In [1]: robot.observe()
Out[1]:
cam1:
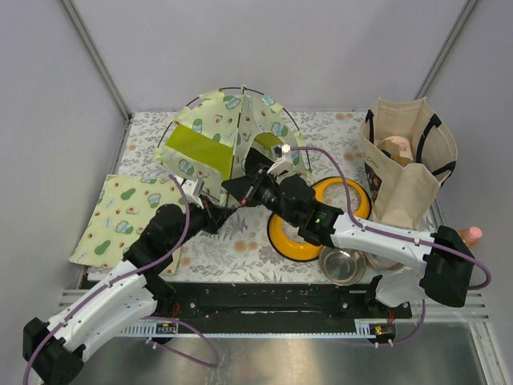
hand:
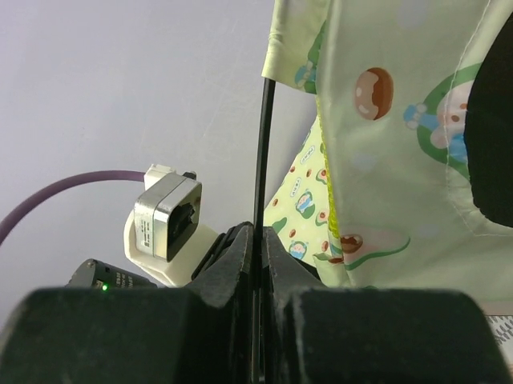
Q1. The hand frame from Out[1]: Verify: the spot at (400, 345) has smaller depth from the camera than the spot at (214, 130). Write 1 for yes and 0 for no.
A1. 1

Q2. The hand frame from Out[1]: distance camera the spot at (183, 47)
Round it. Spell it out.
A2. fifty-seven centimetres

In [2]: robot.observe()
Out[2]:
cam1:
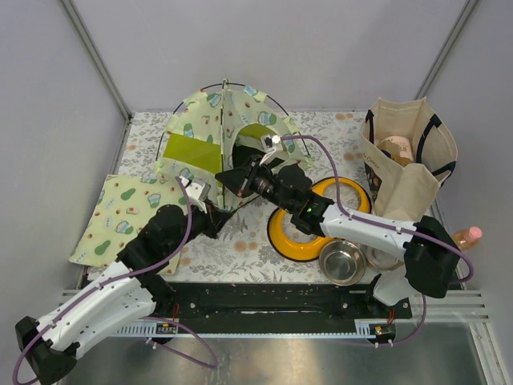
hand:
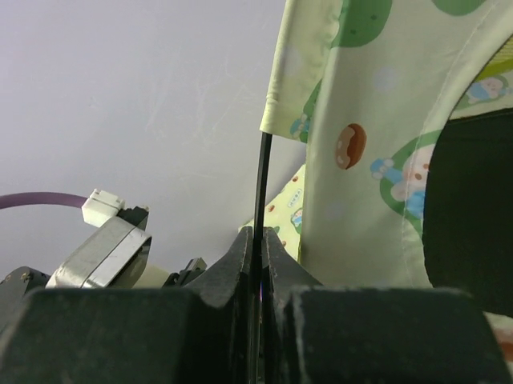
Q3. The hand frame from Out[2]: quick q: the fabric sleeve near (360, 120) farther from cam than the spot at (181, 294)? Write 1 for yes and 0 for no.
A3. 1

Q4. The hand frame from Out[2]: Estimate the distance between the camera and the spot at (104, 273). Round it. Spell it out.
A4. fourteen centimetres

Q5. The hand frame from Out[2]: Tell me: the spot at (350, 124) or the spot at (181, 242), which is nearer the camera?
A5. the spot at (350, 124)

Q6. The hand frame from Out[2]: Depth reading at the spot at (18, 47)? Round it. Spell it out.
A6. forty-seven centimetres

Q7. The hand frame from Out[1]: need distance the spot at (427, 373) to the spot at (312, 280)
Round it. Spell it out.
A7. six centimetres

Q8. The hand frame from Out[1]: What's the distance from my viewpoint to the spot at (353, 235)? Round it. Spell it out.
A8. nineteen centimetres

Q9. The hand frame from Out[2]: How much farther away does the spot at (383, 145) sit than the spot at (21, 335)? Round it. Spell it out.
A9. fifteen centimetres

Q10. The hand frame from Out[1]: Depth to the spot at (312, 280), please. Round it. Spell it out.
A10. nine centimetres

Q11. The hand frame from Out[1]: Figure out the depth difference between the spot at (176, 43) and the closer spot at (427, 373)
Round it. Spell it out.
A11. fifty-four centimetres

